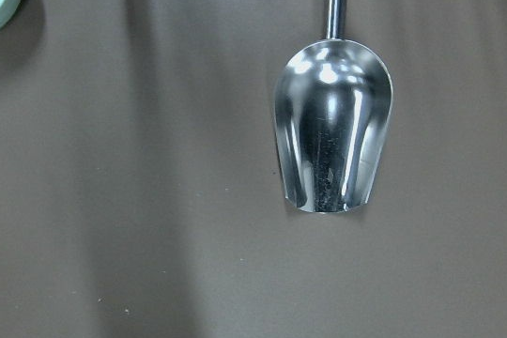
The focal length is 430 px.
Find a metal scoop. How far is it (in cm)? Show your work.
Position in the image: (333, 94)
Edge pixels: (282, 73), (388, 73)
Span in pixels = 388 - 282 = 106 px
Physical span ≈ 8.4 cm
Depth = focal length * physical span / span in pixels = 430 * 8.4 / 106 = 34.1 cm
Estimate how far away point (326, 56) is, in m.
0.354
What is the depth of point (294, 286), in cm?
38.5
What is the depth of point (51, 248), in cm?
39.6
